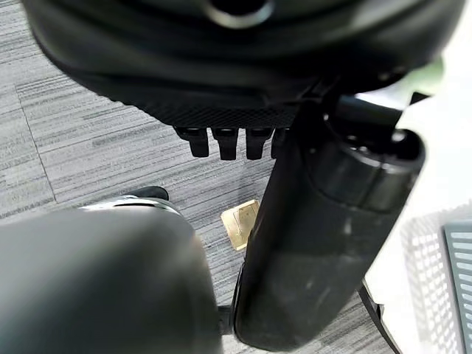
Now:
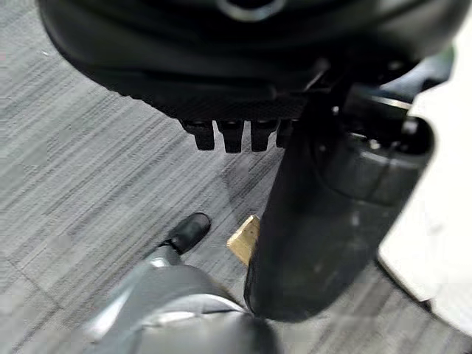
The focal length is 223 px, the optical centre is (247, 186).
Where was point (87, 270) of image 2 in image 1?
[93, 179]
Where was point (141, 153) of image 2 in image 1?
hidden
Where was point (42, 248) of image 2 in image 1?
[66, 144]
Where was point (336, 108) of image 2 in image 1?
on the gripper
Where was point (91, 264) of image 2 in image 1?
[99, 176]
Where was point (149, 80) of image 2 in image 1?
on the gripper
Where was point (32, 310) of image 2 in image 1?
[31, 191]
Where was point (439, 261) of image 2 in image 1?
[413, 283]
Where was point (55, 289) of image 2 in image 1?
[60, 183]
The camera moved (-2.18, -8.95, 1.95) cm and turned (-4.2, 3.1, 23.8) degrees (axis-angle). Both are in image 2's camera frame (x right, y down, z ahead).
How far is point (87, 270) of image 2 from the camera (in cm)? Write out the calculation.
Match in image 1: (93, 179)
Lens distortion: small
With the camera's turn undone = (93, 179) rotated by (4.2, -3.1, -23.8) degrees = (83, 230)
Disparity in y = 230 − 270 = -40 px
Pixels from centre = 230 − 186 = 44 px
Depth = (focal length × move down − pixels from centre × move ahead) ÷ disparity = (223 × (-8.95) − 44 × 1.95) ÷ (-40) = (-1995.85 − 85.8) ÷ (-40) = -2081.65 ÷ (-40) = 52.0 cm
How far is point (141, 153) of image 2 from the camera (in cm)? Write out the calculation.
Match in image 1: hidden, so can't triangulate
Depth ≈ 58.5 cm
